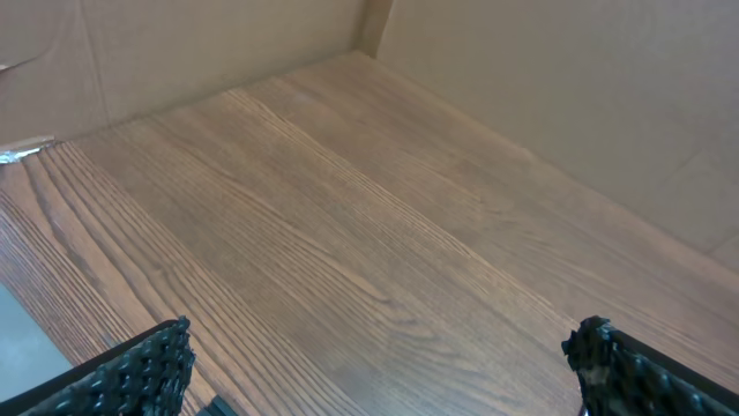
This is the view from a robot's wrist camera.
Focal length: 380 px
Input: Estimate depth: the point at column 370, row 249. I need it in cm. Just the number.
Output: 50.6
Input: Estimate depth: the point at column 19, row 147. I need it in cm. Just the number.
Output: 46.0
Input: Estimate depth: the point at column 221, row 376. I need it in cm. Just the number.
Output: 35.2
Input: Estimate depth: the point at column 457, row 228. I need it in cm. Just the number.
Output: 57.9
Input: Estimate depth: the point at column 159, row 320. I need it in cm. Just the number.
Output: 37.2
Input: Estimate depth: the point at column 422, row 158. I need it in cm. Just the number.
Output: 68.2
